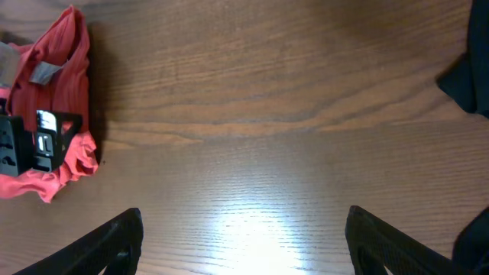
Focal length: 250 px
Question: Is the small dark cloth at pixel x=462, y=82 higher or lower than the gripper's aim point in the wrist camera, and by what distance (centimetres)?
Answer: up 2.0 cm

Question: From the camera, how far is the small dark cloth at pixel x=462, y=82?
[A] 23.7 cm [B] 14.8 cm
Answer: A

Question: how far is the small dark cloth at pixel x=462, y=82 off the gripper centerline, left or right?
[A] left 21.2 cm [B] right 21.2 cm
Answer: B

